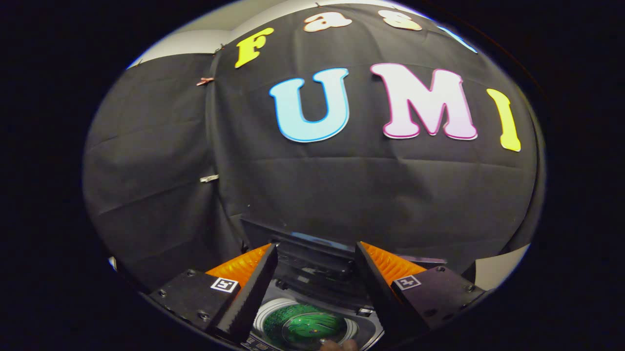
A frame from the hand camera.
If you stretched a string from the black cloth wall located at [342, 185] straight to pixel [203, 270], how long would it be in inches?
Roughly 42.3 inches

Please tell me the depth of the black cloth wall located at [342, 185] as seen from the camera. Report lengths in inches.
Roughly 21.3 inches

Roughly how far is pixel [315, 86] from pixel [243, 104] in the actual scene in inches?
Roughly 14.8 inches

